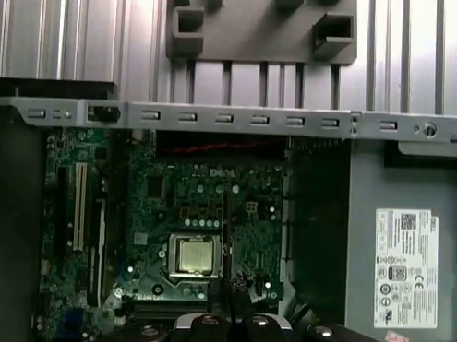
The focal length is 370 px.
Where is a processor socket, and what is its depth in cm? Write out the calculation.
Location: (194, 253)
Opposite edges: (168, 255), (221, 255)
Size in pixels = 221 - 168 = 53 px
Actual size ~ 5.3 cm
Depth = focal length * actual size / size in pixels = 370 * 5.3 / 53 = 37.0 cm
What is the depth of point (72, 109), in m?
0.219
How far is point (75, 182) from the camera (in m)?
0.370
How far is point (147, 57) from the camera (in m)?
0.394
